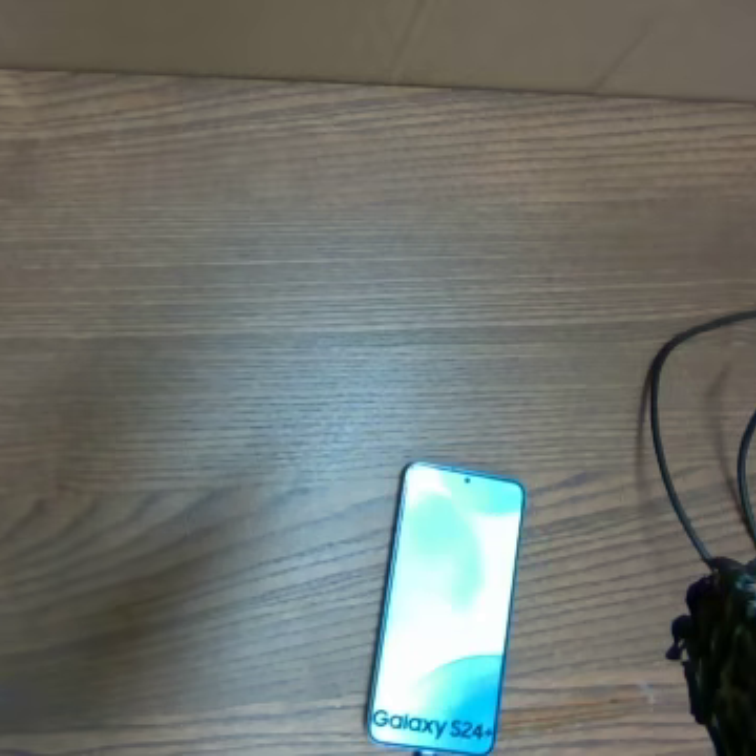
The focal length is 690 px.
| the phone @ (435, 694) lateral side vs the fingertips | Right. |
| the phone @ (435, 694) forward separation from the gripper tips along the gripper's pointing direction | 0.196 metres. |
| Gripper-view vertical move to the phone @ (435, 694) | Down. |
